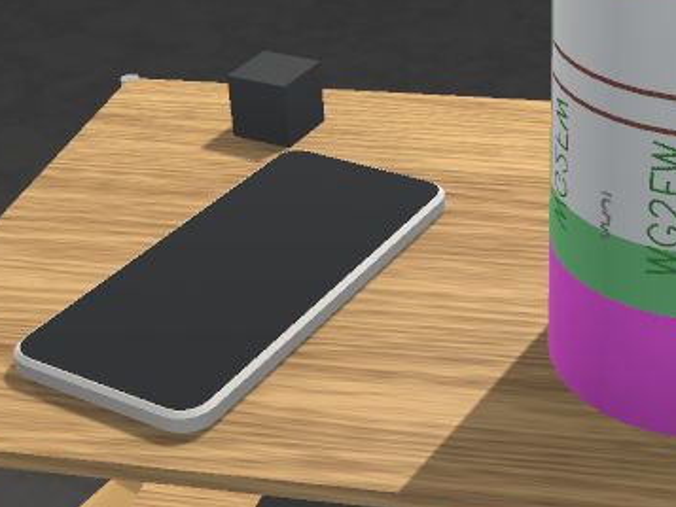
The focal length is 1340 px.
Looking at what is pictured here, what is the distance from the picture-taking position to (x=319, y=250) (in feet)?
1.488

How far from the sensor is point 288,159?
0.511 m

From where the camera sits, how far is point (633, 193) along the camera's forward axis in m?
0.339

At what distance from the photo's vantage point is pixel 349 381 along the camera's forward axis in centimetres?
40.5

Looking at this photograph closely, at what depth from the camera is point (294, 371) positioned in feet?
1.348

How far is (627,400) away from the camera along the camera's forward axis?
0.373 metres

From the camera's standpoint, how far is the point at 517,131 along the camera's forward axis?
0.538m

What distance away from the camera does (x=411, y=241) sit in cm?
47.1

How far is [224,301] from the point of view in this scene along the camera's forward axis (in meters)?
0.431
